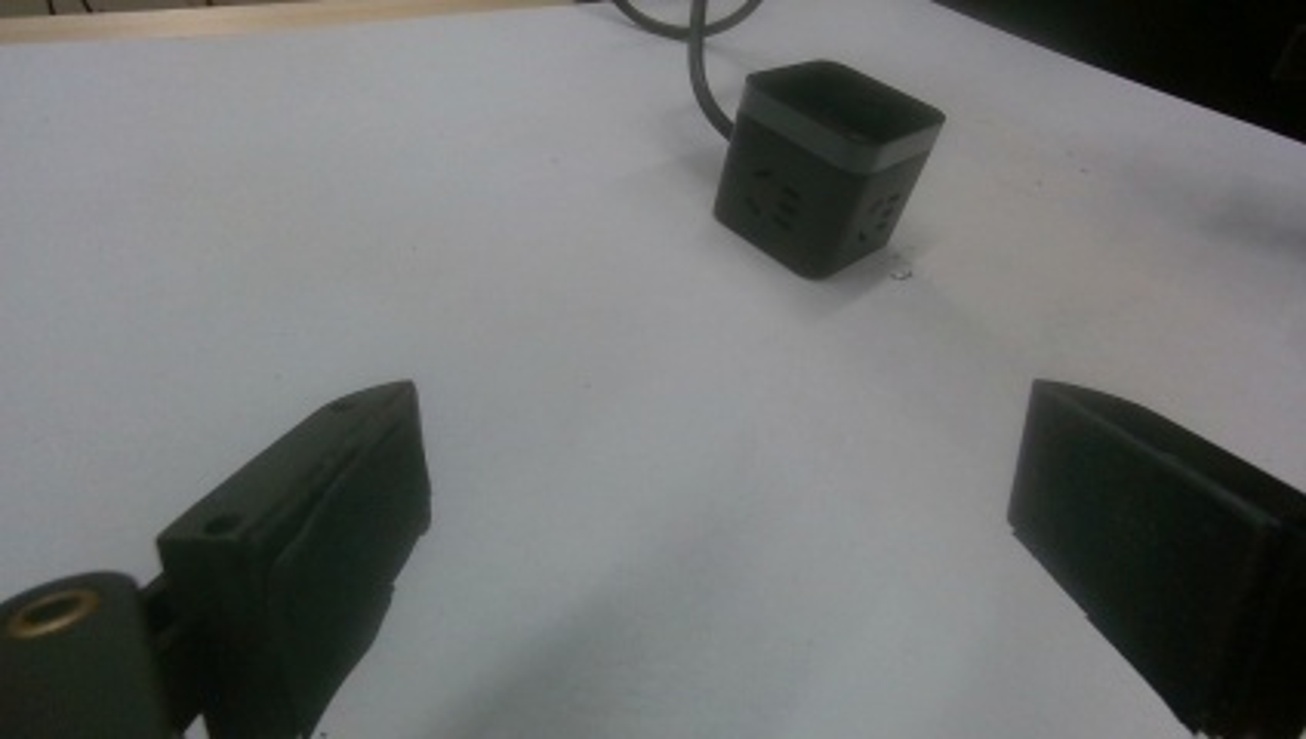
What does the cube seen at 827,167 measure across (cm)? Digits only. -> 7.4
